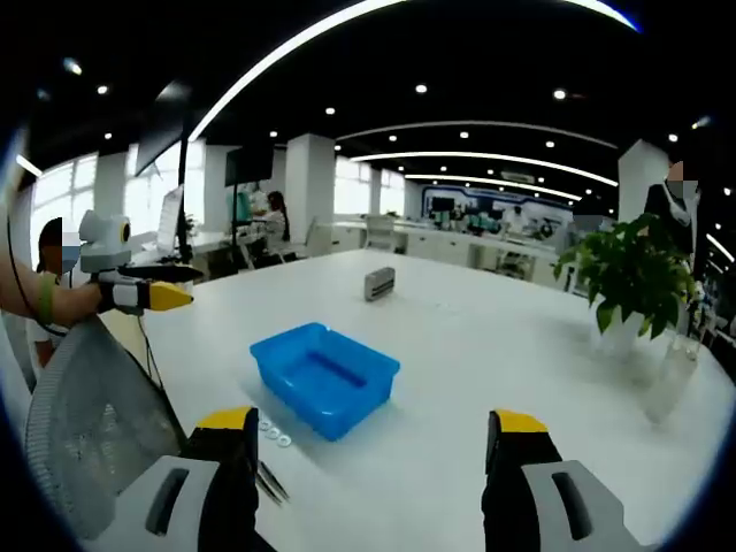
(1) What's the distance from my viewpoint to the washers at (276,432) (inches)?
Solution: 8.8 inches
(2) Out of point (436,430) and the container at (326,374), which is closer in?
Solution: point (436,430)
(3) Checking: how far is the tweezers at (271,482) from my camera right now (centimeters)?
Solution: 16.4 centimeters
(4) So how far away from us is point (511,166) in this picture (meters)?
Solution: 4.422 meters
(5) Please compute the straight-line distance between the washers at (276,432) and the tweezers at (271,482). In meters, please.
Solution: 0.066 meters
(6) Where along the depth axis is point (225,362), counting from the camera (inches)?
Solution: 13.0 inches
